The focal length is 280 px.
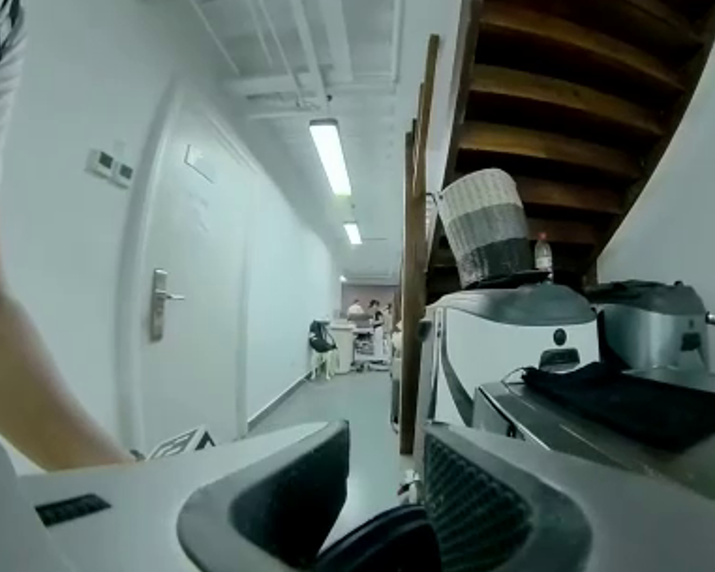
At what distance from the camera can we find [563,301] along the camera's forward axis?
0.754 metres

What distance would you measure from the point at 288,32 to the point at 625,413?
2.018 metres

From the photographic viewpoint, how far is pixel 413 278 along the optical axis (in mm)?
1869

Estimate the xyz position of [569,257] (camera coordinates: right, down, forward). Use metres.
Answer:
(1.545, -0.205, 1.737)

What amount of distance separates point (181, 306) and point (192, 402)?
54.6cm

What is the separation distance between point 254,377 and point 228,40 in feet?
7.866

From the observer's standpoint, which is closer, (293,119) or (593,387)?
(593,387)

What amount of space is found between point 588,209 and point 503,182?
888mm

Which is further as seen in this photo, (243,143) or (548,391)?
(243,143)

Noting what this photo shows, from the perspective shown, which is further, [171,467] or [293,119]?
[293,119]

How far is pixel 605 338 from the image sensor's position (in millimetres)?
984

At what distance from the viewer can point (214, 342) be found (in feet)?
5.603

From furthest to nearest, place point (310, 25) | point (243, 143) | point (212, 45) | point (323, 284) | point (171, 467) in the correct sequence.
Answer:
1. point (323, 284)
2. point (243, 143)
3. point (212, 45)
4. point (310, 25)
5. point (171, 467)

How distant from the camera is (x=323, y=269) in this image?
165.94 inches

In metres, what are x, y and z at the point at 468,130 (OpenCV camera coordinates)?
(0.513, -0.745, 1.177)

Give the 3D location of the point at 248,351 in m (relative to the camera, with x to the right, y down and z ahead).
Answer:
(-0.853, 0.511, 2.147)

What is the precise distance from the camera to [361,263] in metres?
4.245

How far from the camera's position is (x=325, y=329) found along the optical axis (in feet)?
13.360

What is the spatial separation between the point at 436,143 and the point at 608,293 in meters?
1.225

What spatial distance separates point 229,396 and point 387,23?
255.2cm

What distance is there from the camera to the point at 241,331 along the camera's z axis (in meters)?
2.036

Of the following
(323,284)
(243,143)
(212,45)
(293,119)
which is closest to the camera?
(212,45)

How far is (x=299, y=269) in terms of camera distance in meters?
3.403
